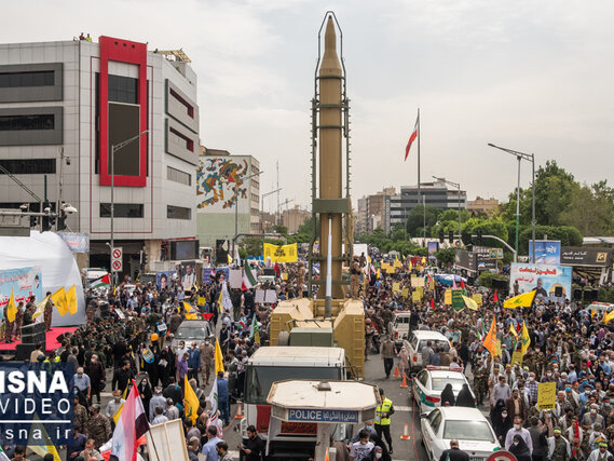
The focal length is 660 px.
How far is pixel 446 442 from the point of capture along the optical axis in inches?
469

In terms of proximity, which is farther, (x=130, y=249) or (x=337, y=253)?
(x=130, y=249)

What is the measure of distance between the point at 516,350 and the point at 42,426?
1368 centimetres

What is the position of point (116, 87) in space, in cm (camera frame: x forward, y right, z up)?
(5386, -1549, 1155)

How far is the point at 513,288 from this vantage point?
1303 inches

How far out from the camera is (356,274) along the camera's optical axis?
25.2 meters

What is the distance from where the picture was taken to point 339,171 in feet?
76.1

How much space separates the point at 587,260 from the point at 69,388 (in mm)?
41921

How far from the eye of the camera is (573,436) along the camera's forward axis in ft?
40.6

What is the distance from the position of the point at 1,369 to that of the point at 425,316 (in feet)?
72.0

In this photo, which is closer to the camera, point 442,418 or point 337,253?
point 442,418

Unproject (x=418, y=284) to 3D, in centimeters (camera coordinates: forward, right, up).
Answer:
(3479, 588, -286)

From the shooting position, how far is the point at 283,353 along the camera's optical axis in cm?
1286

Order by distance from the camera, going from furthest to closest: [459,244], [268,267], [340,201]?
[459,244] > [268,267] > [340,201]

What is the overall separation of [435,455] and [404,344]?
34.0 feet

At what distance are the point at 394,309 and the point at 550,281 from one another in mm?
8317

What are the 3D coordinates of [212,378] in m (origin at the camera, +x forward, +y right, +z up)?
(20.52, -2.94, -4.58)

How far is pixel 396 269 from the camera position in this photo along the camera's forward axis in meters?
52.7

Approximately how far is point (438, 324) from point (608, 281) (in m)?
22.0

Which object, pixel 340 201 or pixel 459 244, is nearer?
pixel 340 201

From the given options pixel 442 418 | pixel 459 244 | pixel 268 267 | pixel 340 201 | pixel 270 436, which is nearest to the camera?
pixel 270 436

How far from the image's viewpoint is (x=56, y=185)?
5314 centimetres

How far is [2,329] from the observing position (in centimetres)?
2153
